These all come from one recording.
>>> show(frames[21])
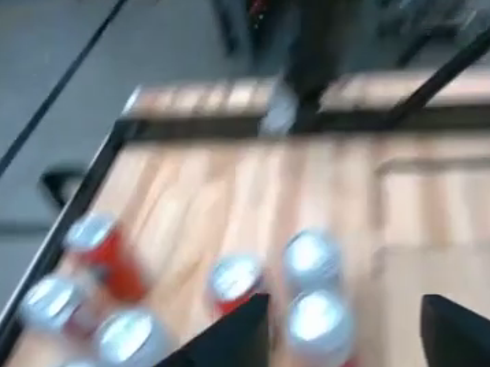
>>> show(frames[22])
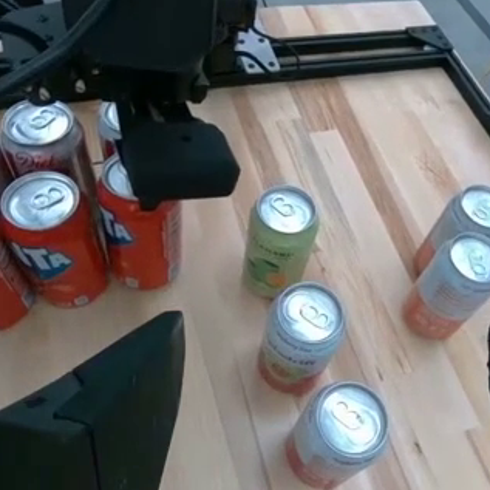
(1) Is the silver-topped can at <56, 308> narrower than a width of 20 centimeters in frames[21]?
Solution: yes
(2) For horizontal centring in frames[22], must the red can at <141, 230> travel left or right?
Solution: right
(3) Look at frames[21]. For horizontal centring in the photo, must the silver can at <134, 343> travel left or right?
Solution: right
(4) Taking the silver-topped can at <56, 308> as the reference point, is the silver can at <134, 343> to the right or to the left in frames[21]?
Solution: right
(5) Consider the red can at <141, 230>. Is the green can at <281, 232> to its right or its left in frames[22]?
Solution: right
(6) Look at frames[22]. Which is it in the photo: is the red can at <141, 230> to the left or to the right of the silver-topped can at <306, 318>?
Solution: left
